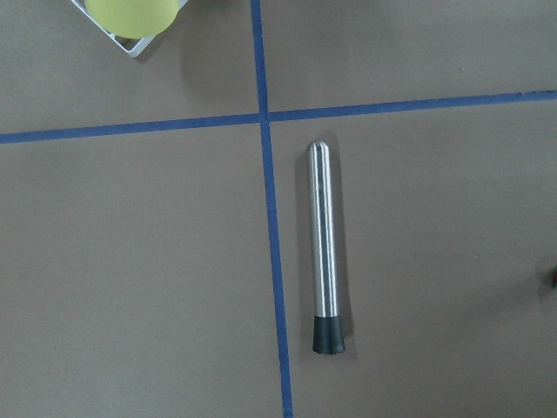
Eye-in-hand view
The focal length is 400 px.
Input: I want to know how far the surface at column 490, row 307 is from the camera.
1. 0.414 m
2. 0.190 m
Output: 1.
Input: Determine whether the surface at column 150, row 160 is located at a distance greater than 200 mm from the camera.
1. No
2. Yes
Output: 2.
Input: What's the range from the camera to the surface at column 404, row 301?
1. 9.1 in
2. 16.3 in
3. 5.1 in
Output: 2.
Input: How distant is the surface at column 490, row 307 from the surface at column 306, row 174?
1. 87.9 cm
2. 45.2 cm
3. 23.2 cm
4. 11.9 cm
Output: 3.
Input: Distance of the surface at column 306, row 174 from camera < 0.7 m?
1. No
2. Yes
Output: 2.
